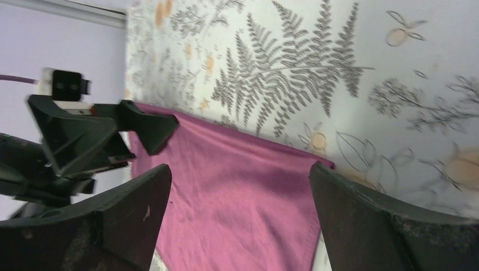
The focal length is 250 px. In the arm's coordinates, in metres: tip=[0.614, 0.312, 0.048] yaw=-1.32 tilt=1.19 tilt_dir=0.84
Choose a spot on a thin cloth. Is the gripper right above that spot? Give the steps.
Thin cloth: at (240, 225)
Spot straight below the gripper: (286, 164)
Offset right in the picture ≈ -0.059 m
Offset up in the picture ≈ -0.059 m
Picture right, in the arm's axes = (cos(yaw), sin(yaw)) = (cos(-1.32), sin(-1.32)) = (0.248, -0.969)
Picture up, in the arm's axes = (-sin(yaw), cos(yaw)) = (0.969, 0.248)
Move = offset right × picture right + offset up × picture up = -0.059 × (0.248, -0.969) + (-0.059) × (0.969, 0.248) = (-0.072, 0.043) m
Goal = tip + move = (0.614, 0.312) + (-0.072, 0.043) = (0.542, 0.355) m
Distance to move = √((-0.072)² + 0.043²) = 0.084 m
Lined up (within 0.02 m)? 0.084 ≥ 0.02, so no
